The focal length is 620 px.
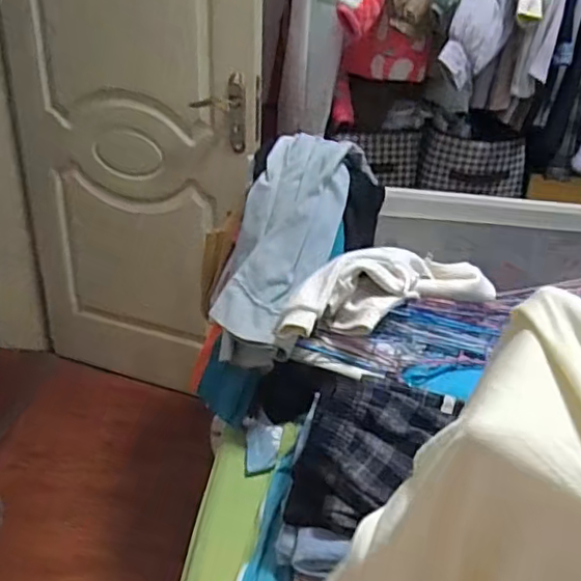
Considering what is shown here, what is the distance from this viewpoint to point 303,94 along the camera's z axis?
145.5 cm

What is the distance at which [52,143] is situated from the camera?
69.08 inches

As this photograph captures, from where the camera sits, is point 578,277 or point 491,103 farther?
point 491,103

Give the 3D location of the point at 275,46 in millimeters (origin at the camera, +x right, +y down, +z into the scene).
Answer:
(-40, -656, 1661)

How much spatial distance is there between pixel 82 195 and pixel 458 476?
71.67 inches

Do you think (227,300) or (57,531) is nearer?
(227,300)

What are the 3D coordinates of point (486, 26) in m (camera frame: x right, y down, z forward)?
(0.377, -0.509, 1.193)

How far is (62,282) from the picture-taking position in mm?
2104

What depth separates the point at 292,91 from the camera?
1499mm

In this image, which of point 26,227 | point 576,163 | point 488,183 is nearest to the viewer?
point 576,163

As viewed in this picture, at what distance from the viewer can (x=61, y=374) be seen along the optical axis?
2.223m

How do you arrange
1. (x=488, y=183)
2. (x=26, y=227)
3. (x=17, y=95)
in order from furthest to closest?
(x=26, y=227), (x=17, y=95), (x=488, y=183)

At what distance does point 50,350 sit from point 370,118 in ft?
4.595

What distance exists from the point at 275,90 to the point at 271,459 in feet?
3.640

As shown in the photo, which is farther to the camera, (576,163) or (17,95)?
(17,95)

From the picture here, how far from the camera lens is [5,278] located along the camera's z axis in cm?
215.9

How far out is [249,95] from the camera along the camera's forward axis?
1487 mm

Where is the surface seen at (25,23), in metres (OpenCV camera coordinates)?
(-0.713, -0.718, 1.663)

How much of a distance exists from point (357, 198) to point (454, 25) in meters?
0.382

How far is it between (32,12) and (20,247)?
0.787 m

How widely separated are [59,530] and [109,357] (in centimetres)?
71.6

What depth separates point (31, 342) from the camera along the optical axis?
90.76 inches

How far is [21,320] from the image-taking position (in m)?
2.245
